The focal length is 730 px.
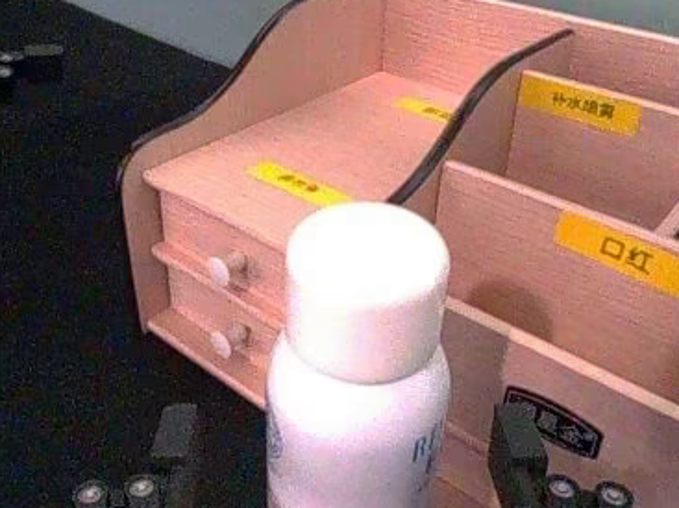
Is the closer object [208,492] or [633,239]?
[633,239]

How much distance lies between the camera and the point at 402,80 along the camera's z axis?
0.406 m

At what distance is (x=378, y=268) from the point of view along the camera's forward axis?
149 mm

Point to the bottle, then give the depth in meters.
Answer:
(354, 399), 0.158 meters

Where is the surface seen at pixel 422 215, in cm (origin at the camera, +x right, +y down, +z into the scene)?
(3.1, -1.5, 27.9)

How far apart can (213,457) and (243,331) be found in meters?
0.052

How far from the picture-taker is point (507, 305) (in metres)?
0.286

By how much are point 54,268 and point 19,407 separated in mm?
101

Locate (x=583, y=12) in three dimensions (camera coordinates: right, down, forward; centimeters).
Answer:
(13.9, -13.9, 41.0)

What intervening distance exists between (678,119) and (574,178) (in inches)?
1.96

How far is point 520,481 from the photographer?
0.491 feet

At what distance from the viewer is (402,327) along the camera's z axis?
14.8 cm

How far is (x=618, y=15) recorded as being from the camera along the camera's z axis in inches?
15.68

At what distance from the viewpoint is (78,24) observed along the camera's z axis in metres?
0.737

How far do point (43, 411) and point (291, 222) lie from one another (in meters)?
0.134

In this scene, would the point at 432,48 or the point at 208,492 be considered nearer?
the point at 208,492

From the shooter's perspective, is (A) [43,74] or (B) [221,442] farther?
(A) [43,74]

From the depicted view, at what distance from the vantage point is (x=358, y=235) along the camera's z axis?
0.514ft
